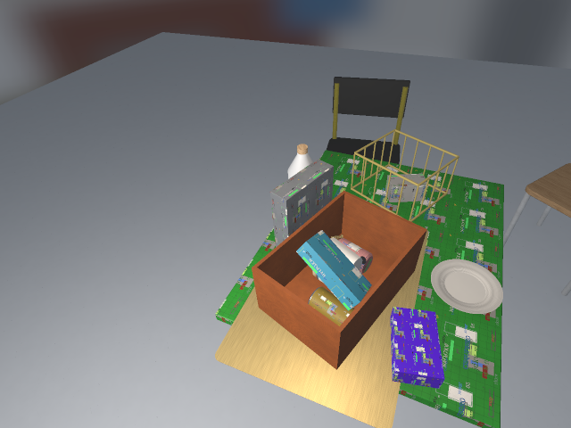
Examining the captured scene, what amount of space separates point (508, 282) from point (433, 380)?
4.906 ft

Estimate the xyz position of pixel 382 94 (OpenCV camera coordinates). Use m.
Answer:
(0.552, -0.679, 2.027)

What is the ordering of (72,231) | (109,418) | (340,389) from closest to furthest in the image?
(340,389) < (109,418) < (72,231)

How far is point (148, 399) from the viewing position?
1.593 m

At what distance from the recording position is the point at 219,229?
238.0cm

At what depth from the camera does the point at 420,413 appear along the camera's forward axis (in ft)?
4.903

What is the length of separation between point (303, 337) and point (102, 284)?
1661mm

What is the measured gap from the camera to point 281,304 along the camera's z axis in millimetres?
847

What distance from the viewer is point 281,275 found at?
967mm

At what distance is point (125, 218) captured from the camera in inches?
99.07

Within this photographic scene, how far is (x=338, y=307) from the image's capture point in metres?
0.876

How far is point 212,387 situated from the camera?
161.7 cm

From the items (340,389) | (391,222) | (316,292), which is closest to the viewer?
(340,389)

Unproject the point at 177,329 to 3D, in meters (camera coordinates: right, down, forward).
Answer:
(-0.562, 0.599, 1.844)

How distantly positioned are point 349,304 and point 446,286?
35.0cm

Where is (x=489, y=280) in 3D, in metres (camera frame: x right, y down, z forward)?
(0.562, 0.183, 0.981)

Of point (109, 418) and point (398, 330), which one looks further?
point (109, 418)

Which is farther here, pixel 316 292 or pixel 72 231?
pixel 72 231

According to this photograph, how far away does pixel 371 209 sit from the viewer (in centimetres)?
100.4

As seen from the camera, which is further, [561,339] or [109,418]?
[561,339]

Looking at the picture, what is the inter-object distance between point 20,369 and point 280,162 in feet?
6.869

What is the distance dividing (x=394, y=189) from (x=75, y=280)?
192.0cm

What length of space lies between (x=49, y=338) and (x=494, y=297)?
6.680 feet
